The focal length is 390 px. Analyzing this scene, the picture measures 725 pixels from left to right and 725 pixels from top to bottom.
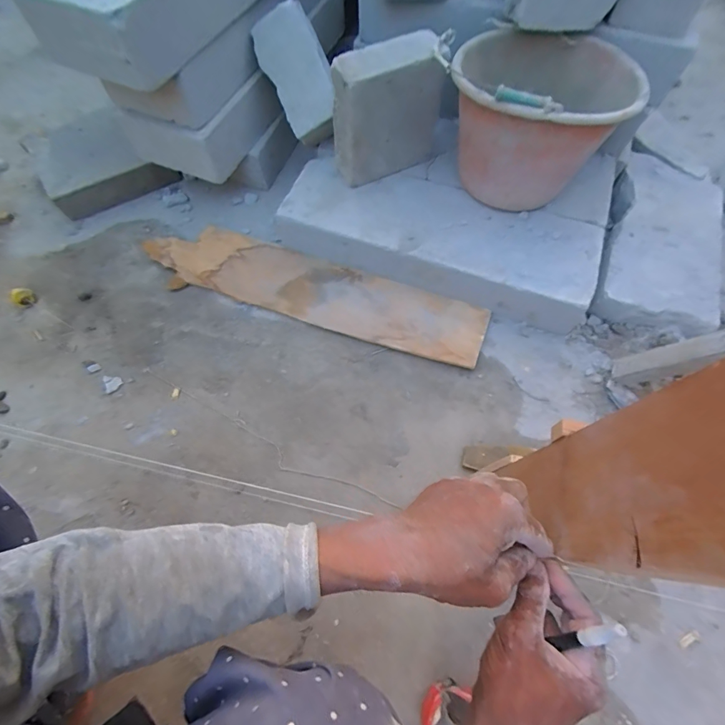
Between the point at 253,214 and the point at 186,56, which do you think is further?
the point at 253,214

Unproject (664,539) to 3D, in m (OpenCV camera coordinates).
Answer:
(0.167, 0.098, 0.214)

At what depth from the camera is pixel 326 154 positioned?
831mm

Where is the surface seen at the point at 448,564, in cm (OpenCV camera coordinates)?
(5.5, 12.9, 24.6)

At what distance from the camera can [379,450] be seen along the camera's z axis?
26.15 inches

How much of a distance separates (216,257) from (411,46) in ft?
1.74

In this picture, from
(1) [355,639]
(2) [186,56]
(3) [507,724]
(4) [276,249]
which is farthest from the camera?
(4) [276,249]

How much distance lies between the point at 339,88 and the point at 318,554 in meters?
0.69

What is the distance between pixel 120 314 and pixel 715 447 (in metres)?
0.89

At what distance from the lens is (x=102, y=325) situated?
0.77 meters

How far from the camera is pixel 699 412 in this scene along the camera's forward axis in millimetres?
211

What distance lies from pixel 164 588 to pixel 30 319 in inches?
31.12

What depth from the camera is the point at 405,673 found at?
54.0 cm

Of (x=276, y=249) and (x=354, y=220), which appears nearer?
(x=354, y=220)

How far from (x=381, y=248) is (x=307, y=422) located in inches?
13.74

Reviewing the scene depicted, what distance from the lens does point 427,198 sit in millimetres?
768

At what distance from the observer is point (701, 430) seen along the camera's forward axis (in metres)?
0.21

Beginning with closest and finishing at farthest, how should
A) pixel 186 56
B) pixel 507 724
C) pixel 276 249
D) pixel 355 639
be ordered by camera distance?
pixel 507 724
pixel 355 639
pixel 186 56
pixel 276 249

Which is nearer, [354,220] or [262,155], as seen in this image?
[354,220]

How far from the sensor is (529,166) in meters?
0.65

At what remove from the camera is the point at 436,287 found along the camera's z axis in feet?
2.58

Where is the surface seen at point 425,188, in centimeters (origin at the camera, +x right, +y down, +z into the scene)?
(12.8, -35.0, 78.0)

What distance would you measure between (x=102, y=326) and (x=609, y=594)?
99.3 centimetres
